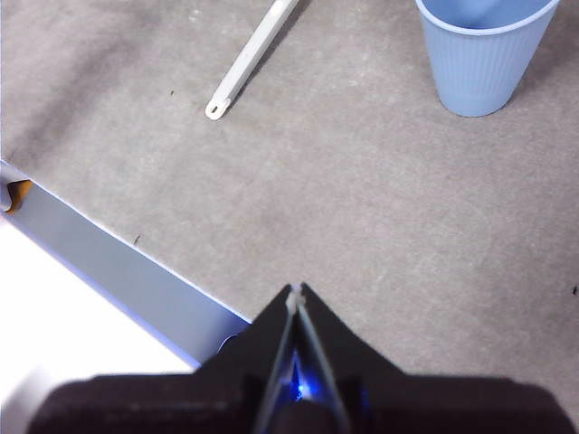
From the camera's viewpoint, the closer of pixel x=510, y=317 and pixel x=281, y=130 is pixel x=510, y=317.
The segment joining pixel x=251, y=308 and pixel x=546, y=307 has a length of 0.21 meters.
A string stretched from pixel x=510, y=317 to pixel x=41, y=280 would measure 0.42 meters.
The nearer to the camera, of pixel x=251, y=308 and pixel x=546, y=307, is pixel x=546, y=307.
From where the picture was taken, pixel x=41, y=280 is about 0.41 meters away.
The depth of pixel x=327, y=36 is 0.39 meters.
From pixel x=281, y=130 to pixel x=327, y=36 it is 0.10 meters.
In camera coordinates, pixel x=536, y=271 has a depth of 0.27 meters.
